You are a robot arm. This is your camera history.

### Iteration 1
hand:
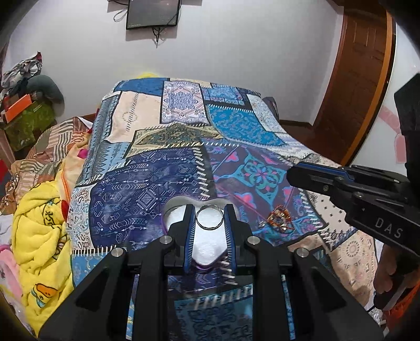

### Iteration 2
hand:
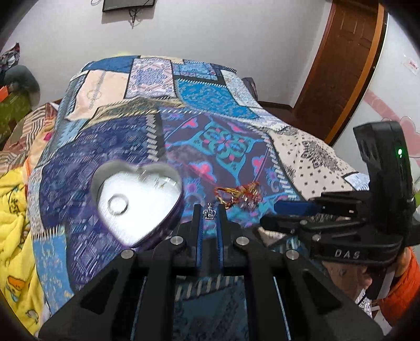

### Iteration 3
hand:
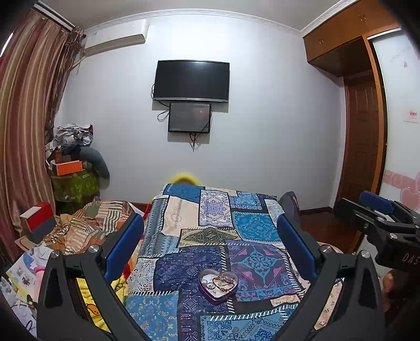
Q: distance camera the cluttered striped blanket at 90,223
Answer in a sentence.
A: It's about 75.9 cm away.
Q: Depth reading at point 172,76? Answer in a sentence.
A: It's roughly 135.0 cm from the lens.
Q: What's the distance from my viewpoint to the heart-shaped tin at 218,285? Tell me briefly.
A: About 31.8 cm.
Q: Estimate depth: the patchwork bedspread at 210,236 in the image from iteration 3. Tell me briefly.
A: Estimated at 56.9 cm.
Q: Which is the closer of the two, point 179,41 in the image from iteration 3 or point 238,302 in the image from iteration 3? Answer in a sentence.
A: Point 238,302 in the image from iteration 3 is closer.
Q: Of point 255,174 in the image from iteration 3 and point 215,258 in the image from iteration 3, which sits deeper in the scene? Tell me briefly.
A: Looks like point 255,174 in the image from iteration 3.
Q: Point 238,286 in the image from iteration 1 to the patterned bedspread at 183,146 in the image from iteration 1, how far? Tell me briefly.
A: About 25.8 cm, straight-line.
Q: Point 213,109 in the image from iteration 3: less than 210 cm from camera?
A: Yes
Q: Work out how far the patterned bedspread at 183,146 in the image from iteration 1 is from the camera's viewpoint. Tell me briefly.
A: Close to 31.1 cm.
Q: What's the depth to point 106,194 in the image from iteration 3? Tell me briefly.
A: Depth: 159.8 cm.
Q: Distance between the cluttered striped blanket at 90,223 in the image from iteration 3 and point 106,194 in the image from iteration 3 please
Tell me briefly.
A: About 96.3 cm.
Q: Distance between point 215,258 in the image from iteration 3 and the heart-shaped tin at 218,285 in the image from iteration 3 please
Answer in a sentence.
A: That's roughly 11.0 cm.
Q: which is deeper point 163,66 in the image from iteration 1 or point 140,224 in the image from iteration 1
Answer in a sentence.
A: Point 163,66 in the image from iteration 1 sits farther back.
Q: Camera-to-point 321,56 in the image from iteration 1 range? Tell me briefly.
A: About 122.9 cm.
